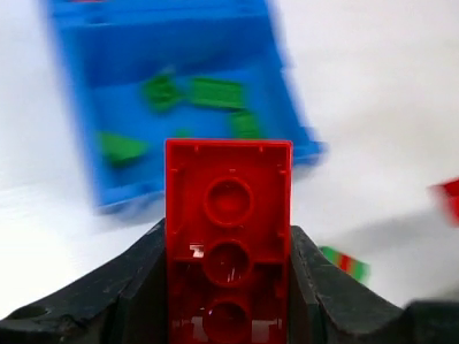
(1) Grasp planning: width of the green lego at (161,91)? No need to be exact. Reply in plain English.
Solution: Probably around 3 cm.
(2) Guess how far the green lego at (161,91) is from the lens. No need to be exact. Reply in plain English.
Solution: Somewhere near 46 cm.
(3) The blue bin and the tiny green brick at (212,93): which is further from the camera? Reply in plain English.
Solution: The tiny green brick, I'd say.
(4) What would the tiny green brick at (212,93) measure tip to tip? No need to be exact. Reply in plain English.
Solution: Best guess, 6 cm.
